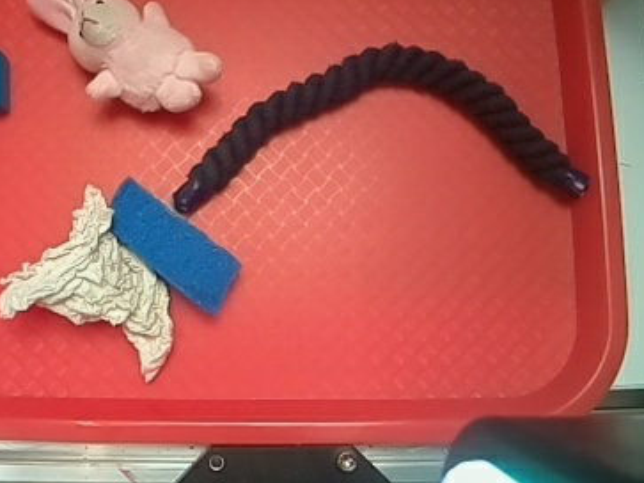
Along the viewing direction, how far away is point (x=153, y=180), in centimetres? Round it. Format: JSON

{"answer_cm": 29}

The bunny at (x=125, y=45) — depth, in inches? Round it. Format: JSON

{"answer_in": 11}

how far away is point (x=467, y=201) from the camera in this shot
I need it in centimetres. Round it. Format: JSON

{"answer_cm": 32}

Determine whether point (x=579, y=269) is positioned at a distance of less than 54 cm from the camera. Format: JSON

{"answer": true}

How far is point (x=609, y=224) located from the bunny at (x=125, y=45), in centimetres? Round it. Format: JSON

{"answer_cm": 25}

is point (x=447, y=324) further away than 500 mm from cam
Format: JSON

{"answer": false}

